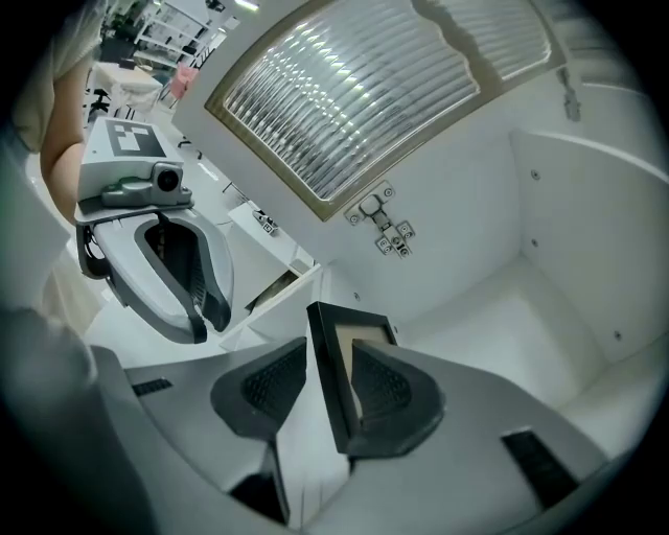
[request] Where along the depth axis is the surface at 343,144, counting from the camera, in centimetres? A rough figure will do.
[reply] 14 centimetres.
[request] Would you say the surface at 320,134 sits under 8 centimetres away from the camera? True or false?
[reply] False.
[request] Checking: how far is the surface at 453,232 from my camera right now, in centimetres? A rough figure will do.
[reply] 19 centimetres.
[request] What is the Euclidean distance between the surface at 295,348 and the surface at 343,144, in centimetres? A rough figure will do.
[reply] 19 centimetres.
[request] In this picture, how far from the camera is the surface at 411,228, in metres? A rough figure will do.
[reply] 0.19 metres.
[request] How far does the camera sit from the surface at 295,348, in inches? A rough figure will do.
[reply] 4 inches.
